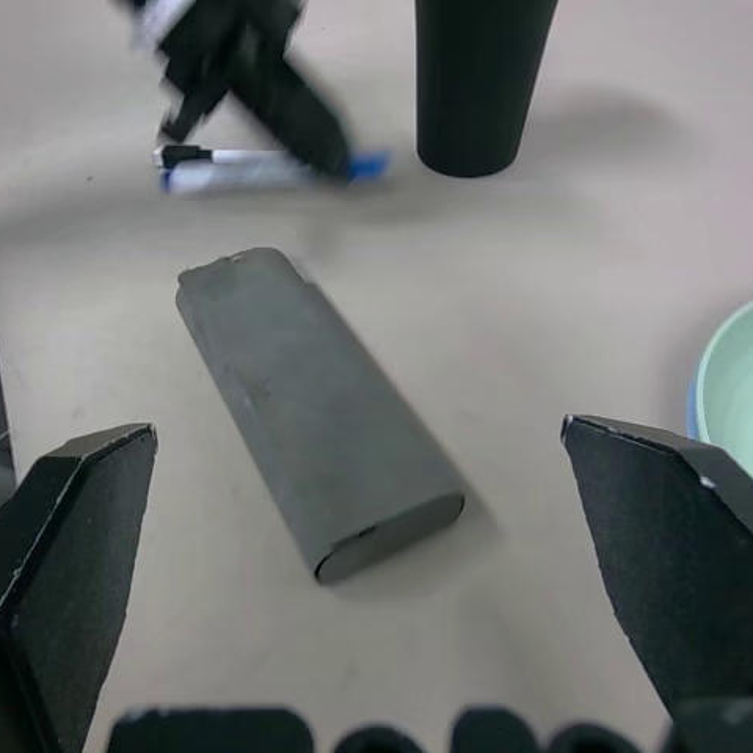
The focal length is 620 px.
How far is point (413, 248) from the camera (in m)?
0.32
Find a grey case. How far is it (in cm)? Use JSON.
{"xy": [361, 482], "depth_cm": 20.4}
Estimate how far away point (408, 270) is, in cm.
30.8
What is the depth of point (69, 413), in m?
0.28
